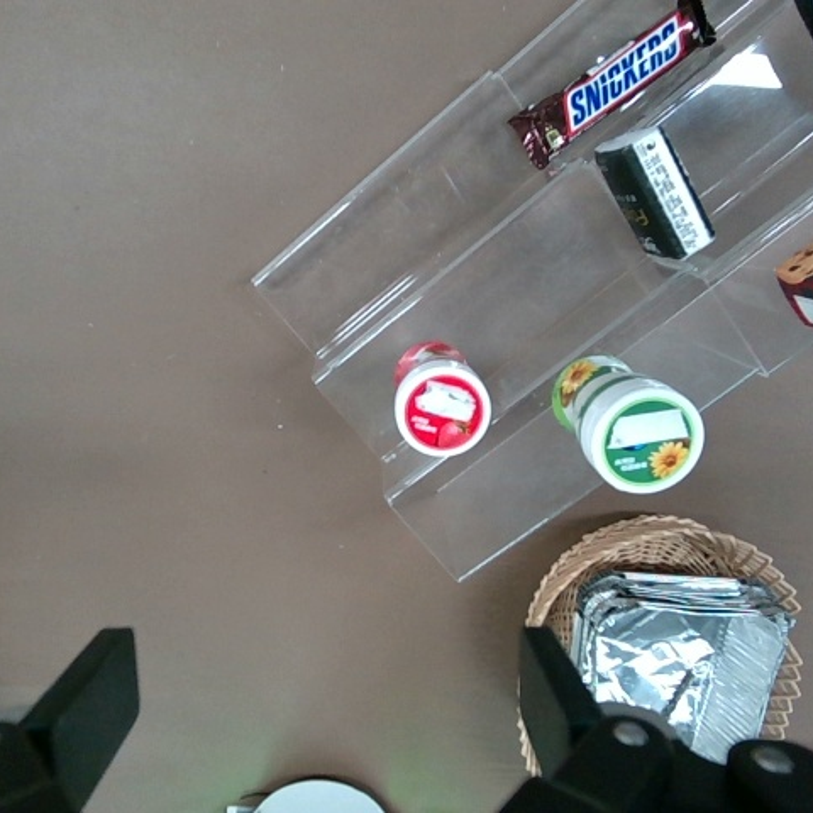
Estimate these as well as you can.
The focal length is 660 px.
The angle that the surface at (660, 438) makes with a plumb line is 89 degrees.
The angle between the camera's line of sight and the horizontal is 74 degrees.
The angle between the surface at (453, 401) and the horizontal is 3 degrees.
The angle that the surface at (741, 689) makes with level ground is 3 degrees.
